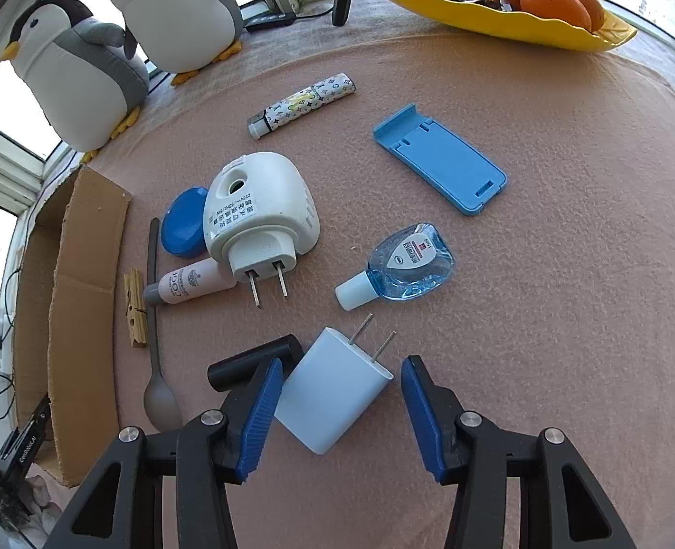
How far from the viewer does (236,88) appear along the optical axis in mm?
228

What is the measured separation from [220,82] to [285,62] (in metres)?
0.077

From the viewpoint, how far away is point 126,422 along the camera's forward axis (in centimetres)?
16.2

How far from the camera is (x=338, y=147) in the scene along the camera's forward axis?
173 millimetres

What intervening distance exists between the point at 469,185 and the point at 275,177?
99mm

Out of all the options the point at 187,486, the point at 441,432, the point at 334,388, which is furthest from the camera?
the point at 334,388

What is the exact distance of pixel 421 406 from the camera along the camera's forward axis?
8.4 centimetres

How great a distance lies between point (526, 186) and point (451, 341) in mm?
98

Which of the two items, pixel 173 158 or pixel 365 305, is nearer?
pixel 365 305

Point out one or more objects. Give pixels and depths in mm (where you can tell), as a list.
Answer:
- patterned tube [301,104]: 182 mm
- black cylinder [254,361]
- spoon [163,404]: 152 mm
- white USB charger [334,392]: 111 mm
- blue lid [182,229]: 173 mm
- blue phone stand [439,165]: 148 mm

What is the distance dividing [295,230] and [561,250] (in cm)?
13.6

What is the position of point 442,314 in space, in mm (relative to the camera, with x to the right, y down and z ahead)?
(49, 19, 131)

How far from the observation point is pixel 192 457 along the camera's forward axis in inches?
2.21

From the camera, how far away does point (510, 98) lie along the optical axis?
153 millimetres

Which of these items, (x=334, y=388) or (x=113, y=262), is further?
(x=113, y=262)

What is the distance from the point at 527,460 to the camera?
0.184ft

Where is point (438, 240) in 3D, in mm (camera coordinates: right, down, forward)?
(45, -15, 125)

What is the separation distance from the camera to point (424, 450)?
73mm
